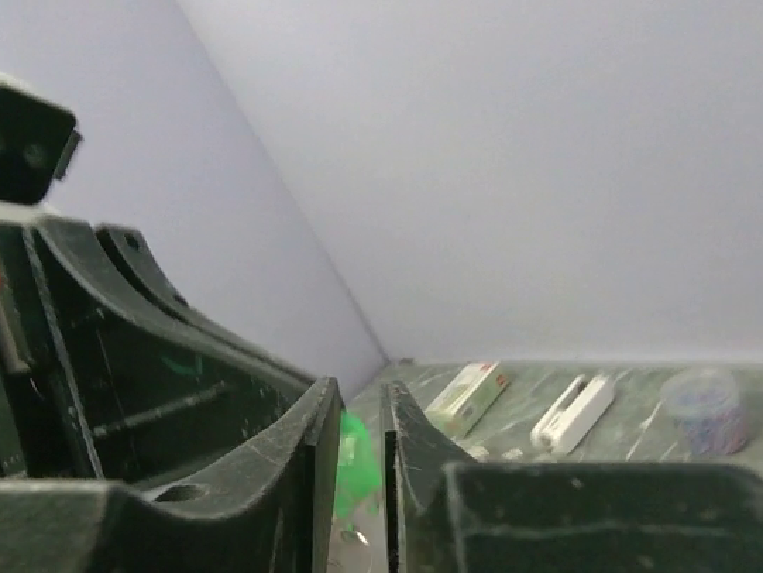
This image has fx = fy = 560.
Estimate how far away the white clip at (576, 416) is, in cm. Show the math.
True size ≈ 4.3 cm
Edges: (557, 400), (590, 427)
Apparent size = √((590 - 557)² + (427 - 400)²) = 43 px
Depth = focal length × true size / apparent size = 560 × 4.3 / 43 = 56.0 cm
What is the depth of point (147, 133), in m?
0.779
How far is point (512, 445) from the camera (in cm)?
61.8
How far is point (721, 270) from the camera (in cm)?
53.9
